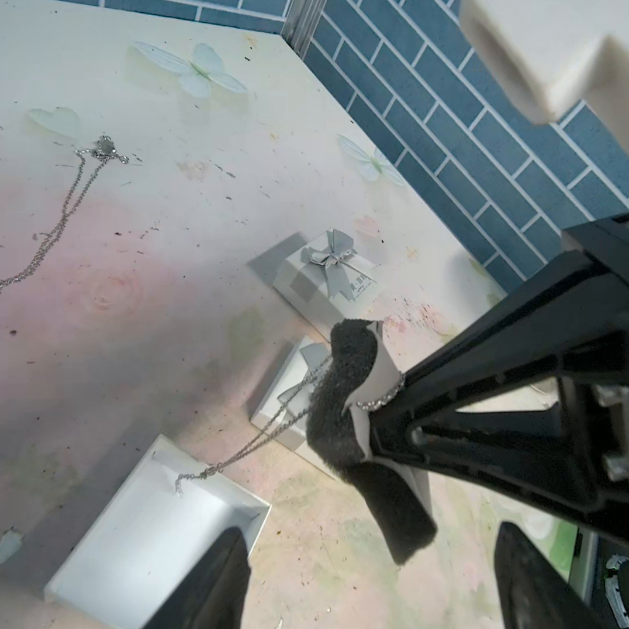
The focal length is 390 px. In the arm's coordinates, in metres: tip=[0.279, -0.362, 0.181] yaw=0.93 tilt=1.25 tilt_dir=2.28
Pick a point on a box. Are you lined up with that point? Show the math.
Box: pixel (329, 299)
Going straight down, the gripper lands at: (196, 605)
Offset right in the picture ≈ 0.043 m
Offset up in the picture ≈ 0.185 m
Picture right, in the arm's axes = (cos(yaw), sin(yaw)) = (cos(0.93), sin(0.93)) = (0.598, 0.802)
Picture up, in the arm's axes = (-sin(yaw), cos(yaw)) = (-0.802, 0.598)
Move = offset right × picture right + offset up × picture up = 0.043 × (0.598, 0.802) + 0.185 × (-0.802, 0.598) = (-0.123, 0.145) m
Goal = tip + move = (0.279, -0.362) + (-0.123, 0.145) = (0.156, -0.217) m
Distance to move = √((-0.123)² + 0.145²) = 0.190 m
Lined up (within 0.02 m)? 0.190 ≥ 0.02, so no
